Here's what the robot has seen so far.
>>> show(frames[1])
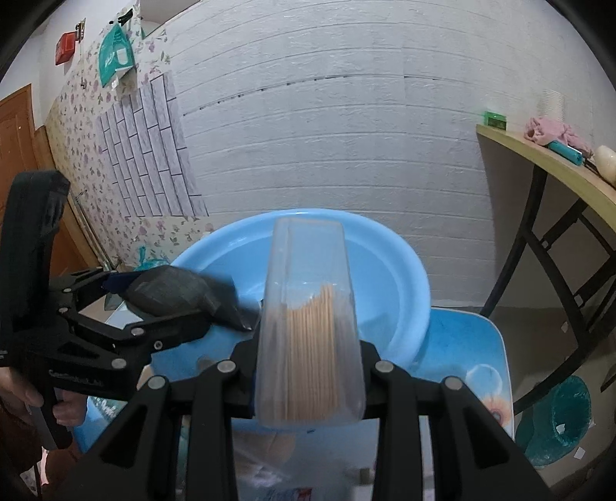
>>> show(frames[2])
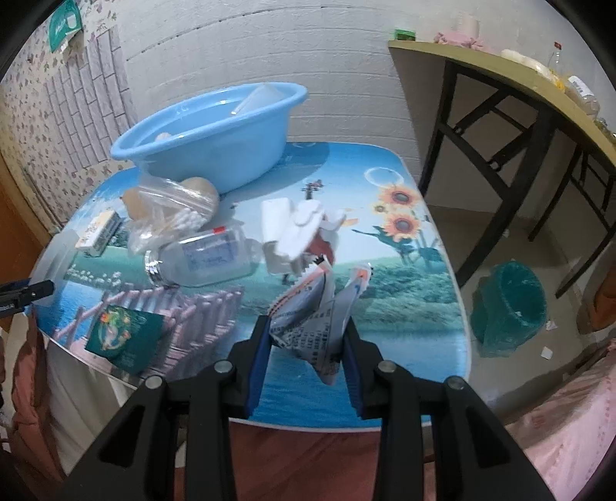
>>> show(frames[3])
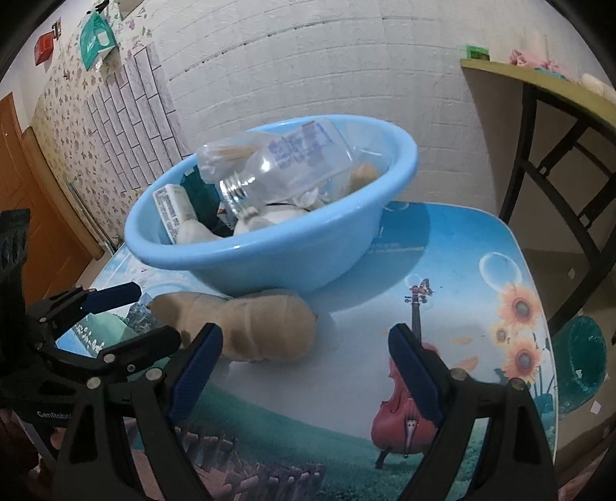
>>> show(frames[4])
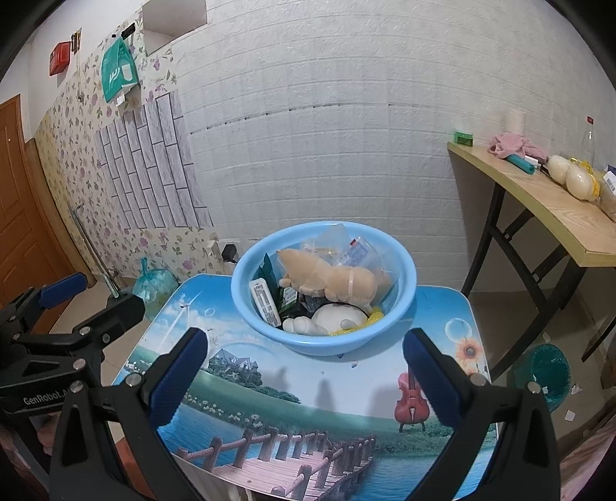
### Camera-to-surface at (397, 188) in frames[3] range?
108 mm.

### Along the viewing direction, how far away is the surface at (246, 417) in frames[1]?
65 mm.

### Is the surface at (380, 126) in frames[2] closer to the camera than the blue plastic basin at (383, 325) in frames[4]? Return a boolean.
False

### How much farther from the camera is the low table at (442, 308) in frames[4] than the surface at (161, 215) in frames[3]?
171 mm.

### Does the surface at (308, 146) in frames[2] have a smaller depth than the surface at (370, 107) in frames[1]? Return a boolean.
True

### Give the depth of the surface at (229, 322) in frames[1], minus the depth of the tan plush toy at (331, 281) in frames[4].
-125 mm.

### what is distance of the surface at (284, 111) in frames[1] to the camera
548 mm.

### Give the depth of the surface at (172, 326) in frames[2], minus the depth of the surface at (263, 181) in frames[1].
-550 mm.

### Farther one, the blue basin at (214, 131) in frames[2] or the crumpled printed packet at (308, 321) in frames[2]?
The blue basin.

